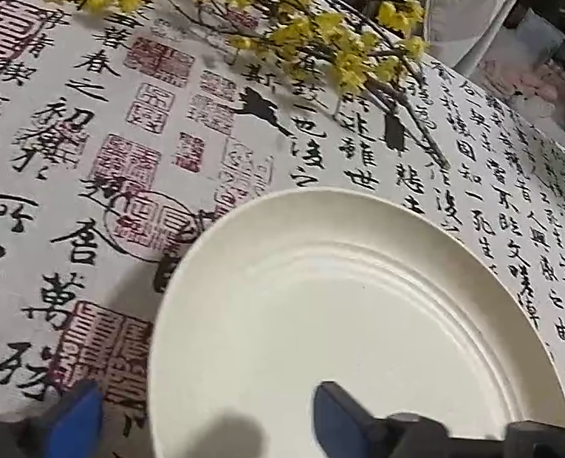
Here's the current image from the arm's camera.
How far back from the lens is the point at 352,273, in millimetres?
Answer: 250 millimetres
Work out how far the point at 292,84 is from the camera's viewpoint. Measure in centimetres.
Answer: 33.6 centimetres
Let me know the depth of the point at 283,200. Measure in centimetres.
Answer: 21.9 centimetres
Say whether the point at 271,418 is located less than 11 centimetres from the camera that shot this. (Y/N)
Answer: N
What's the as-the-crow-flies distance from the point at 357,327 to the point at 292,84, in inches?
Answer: 6.6 inches
